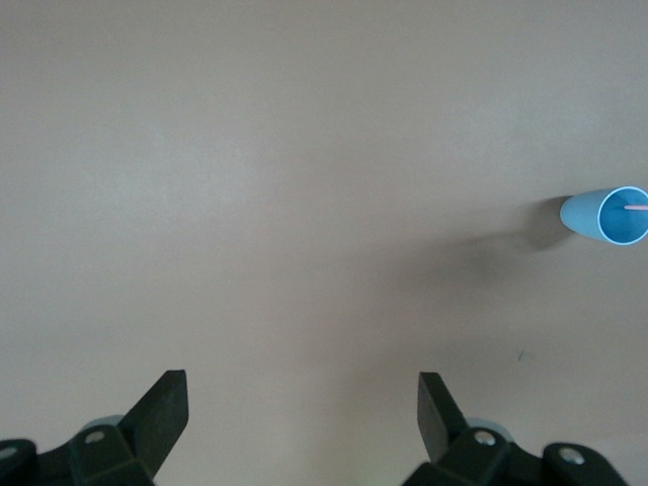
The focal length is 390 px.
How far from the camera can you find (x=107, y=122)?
23.04 inches

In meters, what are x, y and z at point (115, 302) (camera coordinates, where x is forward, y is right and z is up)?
(0.623, -0.337, -0.088)

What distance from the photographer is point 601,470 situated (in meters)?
0.093

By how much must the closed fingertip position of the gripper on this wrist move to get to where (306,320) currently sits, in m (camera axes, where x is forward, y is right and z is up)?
(0.468, -0.023, -0.055)

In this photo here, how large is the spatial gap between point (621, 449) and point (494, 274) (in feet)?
1.281

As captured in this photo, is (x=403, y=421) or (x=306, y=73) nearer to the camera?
(x=306, y=73)

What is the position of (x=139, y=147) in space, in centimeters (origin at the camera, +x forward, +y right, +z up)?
(59.1, -28.5, 15.2)

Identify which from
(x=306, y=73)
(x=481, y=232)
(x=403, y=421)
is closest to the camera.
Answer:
(x=306, y=73)

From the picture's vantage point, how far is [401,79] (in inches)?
23.04

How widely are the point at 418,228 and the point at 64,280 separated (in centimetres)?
56.6

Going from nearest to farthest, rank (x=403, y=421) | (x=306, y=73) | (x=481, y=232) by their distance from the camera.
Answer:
(x=306, y=73)
(x=481, y=232)
(x=403, y=421)

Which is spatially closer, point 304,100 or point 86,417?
point 304,100

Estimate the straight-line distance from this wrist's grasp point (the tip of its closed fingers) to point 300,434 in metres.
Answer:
0.558

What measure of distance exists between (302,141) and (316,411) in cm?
44.0

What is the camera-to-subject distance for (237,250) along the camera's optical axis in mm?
615

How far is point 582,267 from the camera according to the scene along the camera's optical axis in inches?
24.80

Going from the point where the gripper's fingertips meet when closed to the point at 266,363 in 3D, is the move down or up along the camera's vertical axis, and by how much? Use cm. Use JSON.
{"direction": "down", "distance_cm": 12.9}

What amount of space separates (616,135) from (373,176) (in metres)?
0.382

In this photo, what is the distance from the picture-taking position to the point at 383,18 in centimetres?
57.3

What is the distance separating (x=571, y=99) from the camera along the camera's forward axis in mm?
593

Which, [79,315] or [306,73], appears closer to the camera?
[306,73]

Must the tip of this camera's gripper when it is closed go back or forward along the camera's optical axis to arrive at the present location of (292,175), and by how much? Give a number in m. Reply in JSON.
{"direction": "forward", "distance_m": 0.437}

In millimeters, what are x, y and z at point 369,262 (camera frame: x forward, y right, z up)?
(622, 66, -24)

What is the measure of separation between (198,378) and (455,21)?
2.238 feet

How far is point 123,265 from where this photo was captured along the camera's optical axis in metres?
0.615

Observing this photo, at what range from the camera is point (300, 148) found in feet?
1.955

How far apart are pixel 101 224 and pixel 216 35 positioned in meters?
0.334
